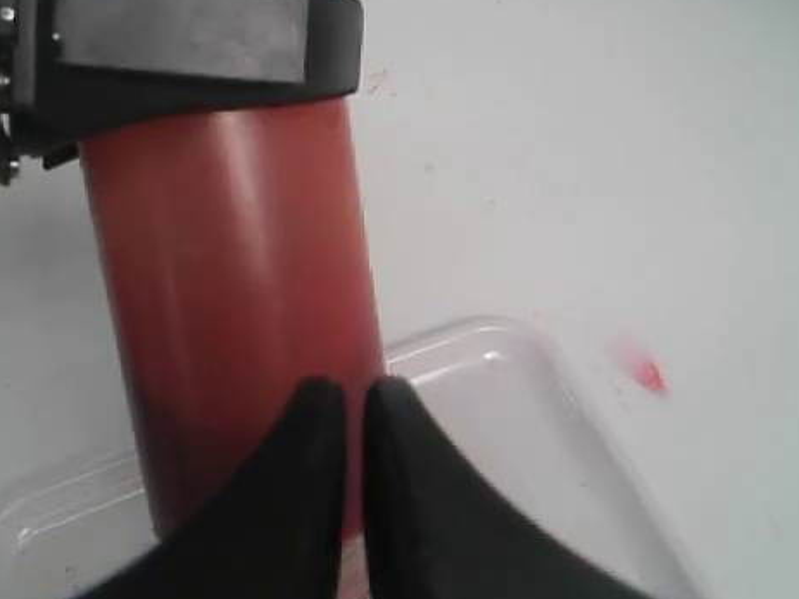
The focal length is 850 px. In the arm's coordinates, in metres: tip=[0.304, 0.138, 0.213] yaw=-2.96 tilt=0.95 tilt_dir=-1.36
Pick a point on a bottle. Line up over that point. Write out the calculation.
Bottle: pixel (230, 247)
Where the gripper would land: below the image
Error right in the image ≈ -0.024 m
Error up in the image ≈ 0.054 m
Image right, in the arm's axes = (cos(yaw), sin(yaw)) = (cos(-2.96), sin(-2.96)) = (-0.984, -0.181)
Image up, in the arm's axes = (-sin(yaw), cos(yaw)) = (0.181, -0.984)
Move = error right × image right + error up × image up = -0.024 × (-0.984, -0.181) + 0.054 × (0.181, -0.984) = (0.033, -0.049) m
New position = tip + move = (0.304, 0.138) + (0.033, -0.049) = (0.337, 0.089) m
Distance to move = √(0.033² + (-0.049)²) = 0.059 m
Already lined up (within 0.02 m)? 0.059 ≥ 0.02, so no
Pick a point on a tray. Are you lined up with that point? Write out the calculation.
Tray: pixel (549, 437)
Where the gripper would land: below the image
Error right in the image ≈ 0.085 m
Error up in the image ≈ 0.099 m
Image right, in the arm's axes = (cos(yaw), sin(yaw)) = (cos(-2.96), sin(-2.96)) = (-0.984, -0.181)
Image up, in the arm's axes = (-sin(yaw), cos(yaw)) = (0.181, -0.984)
Move = error right × image right + error up × image up = 0.085 × (-0.984, -0.181) + 0.099 × (0.181, -0.984) = (-0.066, -0.113) m
New position = tip + move = (0.304, 0.138) + (-0.066, -0.113) = (0.238, 0.025) m
Distance to move = √((-0.066)² + (-0.113)²) = 0.131 m
Lined up (within 0.02 m)? 0.131 ≥ 0.02, so no
